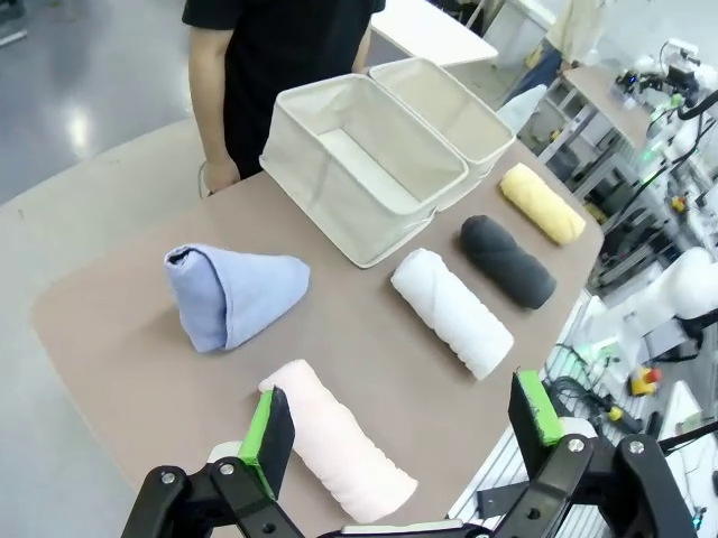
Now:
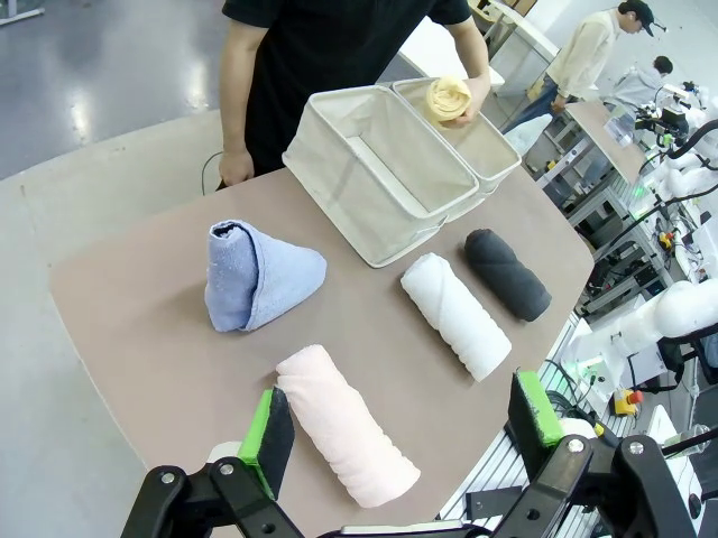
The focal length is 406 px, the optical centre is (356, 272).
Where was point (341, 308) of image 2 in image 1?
[328, 315]
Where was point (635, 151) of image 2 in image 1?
[640, 114]
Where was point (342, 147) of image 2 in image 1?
[315, 145]
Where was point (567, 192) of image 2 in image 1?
[573, 161]
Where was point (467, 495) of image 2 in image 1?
[478, 494]
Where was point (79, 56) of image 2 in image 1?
[66, 72]
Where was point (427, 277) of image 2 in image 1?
[418, 275]
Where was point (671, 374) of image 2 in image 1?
[691, 343]
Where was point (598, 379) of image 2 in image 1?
[613, 360]
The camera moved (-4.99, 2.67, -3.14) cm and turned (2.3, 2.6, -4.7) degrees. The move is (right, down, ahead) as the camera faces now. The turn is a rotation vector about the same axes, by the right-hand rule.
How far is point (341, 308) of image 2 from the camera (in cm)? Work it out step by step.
In image 1: (328, 315)
Lens distortion: small
Without the rotation = (328, 315) rotated by (-2.3, -2.6, 4.7) degrees = (305, 329)
Parallax in x = 305 − 341 = -36 px
Pixels from centre = 305 − 356 = -51 px
Depth = (focal length × move right − pixels from centre × move ahead) / parallax = (406 × (-4.99) − (-51) × (-3.14)) / (-36) = (-2025.94 − 160.14) / (-36) = -2186.08 / (-36) = 60.7 cm
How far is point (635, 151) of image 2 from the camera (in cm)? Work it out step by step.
In image 1: (640, 114)
Lens distortion: too large to triangulate
Depth ≈ 234.3 cm
